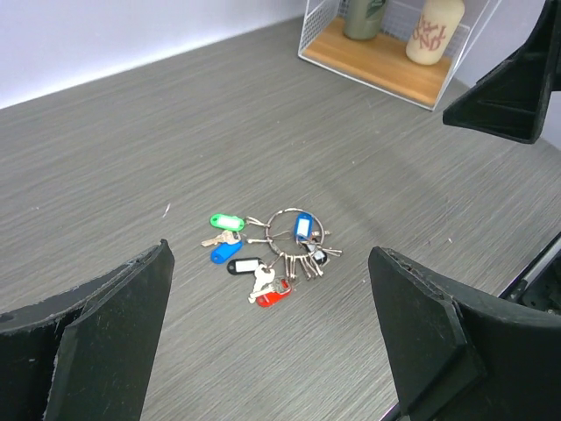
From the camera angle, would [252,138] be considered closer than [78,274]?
No

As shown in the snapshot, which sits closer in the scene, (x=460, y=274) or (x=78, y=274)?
(x=78, y=274)

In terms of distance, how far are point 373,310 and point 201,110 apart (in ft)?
1.427

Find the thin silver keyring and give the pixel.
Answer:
[289,231]

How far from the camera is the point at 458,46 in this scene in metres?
0.742

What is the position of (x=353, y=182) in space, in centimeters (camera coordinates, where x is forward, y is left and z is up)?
(55.6, -11.7, 4.8)

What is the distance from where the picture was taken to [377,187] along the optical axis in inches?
21.85

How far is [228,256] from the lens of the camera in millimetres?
460

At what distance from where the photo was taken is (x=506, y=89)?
26.1 centimetres

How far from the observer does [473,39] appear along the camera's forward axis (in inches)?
27.68

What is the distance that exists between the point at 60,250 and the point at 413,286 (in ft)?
1.546

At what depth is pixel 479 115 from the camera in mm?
285

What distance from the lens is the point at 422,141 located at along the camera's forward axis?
2.060ft

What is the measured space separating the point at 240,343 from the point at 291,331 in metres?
0.063

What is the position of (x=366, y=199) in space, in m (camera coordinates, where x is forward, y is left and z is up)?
(0.539, -0.134, 0.020)

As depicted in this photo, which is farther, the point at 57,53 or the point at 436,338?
the point at 57,53

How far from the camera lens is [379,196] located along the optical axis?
0.546m

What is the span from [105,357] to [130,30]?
27.41 inches
